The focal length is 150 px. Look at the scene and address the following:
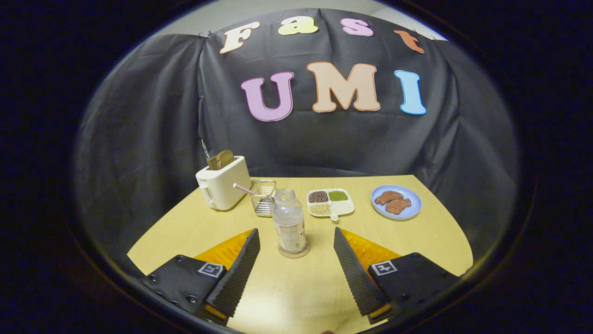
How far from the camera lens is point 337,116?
66.4 cm

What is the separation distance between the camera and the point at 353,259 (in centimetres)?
8.4

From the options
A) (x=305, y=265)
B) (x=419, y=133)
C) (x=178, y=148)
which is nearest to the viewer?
(x=305, y=265)

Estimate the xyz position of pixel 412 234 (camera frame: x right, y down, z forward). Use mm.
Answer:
(327, 206, 316)

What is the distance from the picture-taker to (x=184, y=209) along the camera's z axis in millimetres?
499

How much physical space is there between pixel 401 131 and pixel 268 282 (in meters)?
0.85

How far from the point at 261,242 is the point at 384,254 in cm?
34.5

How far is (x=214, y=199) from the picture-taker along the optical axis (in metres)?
0.49

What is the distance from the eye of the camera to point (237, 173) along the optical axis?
568 mm

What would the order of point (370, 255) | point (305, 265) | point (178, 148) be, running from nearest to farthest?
point (370, 255) < point (305, 265) < point (178, 148)

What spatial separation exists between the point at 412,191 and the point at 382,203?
6.24 inches

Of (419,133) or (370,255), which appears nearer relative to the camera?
(370,255)

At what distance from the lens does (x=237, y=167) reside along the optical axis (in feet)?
1.87

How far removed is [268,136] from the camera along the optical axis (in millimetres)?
792

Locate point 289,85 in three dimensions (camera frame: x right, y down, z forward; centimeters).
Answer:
(-5.0, -49.7, 63.4)

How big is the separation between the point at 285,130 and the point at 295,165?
9.03 inches

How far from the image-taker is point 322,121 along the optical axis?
2.266 feet

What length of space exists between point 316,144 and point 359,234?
539mm

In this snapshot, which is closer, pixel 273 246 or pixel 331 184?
pixel 273 246

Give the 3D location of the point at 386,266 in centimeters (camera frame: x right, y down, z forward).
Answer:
(5.1, 6.3, 6.2)

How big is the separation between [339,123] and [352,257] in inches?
27.52

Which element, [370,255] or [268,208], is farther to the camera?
[268,208]

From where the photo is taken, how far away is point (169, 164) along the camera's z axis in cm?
69.9
